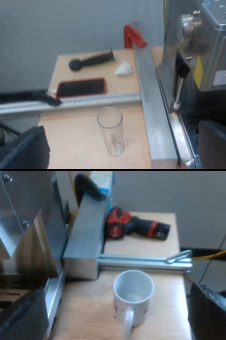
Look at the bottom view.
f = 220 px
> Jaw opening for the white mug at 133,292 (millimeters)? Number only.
70
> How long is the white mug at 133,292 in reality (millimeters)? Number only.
123
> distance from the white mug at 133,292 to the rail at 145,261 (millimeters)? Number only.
112
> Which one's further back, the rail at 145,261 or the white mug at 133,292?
rail
